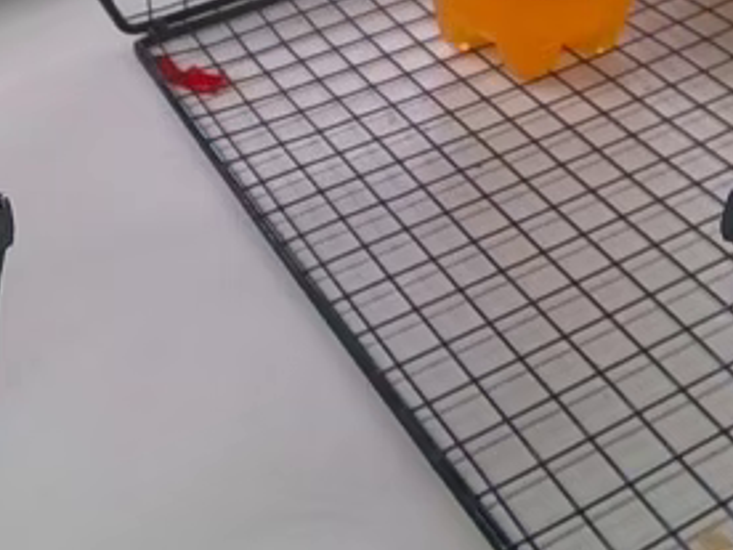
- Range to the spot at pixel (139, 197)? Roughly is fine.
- roughly 29 centimeters
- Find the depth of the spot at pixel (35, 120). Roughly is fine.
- roughly 32 centimeters
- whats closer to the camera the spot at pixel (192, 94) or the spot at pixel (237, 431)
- the spot at pixel (237, 431)
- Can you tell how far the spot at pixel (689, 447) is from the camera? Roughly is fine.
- roughly 23 centimeters
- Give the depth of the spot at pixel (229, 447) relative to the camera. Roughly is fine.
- roughly 23 centimeters
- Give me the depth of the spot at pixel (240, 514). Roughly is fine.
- roughly 22 centimeters
